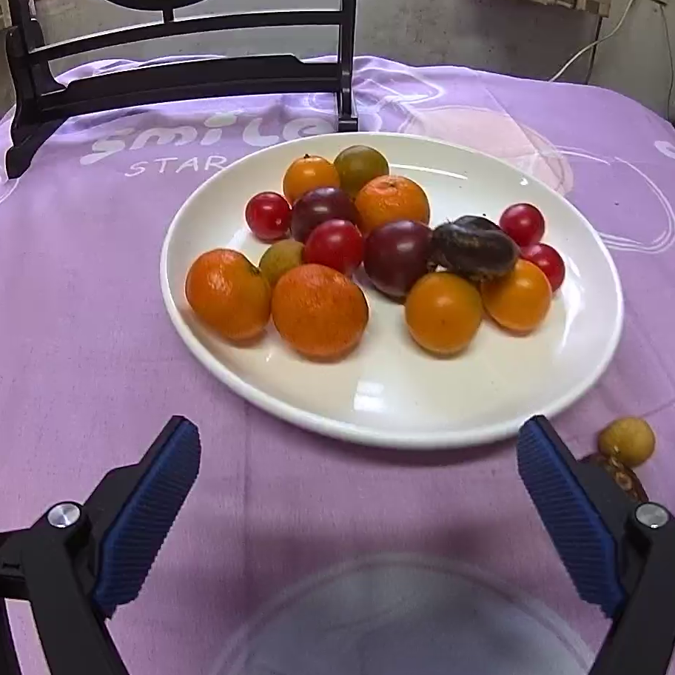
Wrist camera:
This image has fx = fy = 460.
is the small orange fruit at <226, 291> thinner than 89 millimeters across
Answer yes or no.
yes

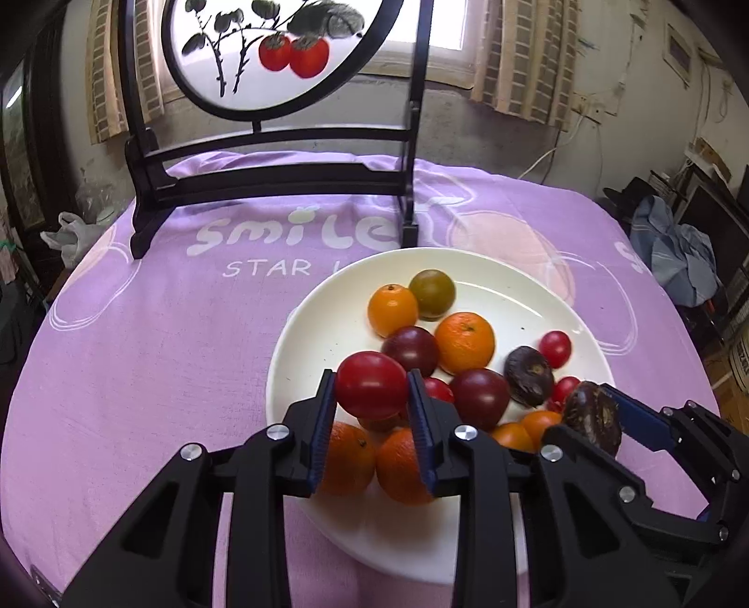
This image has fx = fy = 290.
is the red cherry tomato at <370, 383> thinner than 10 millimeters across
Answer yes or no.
no

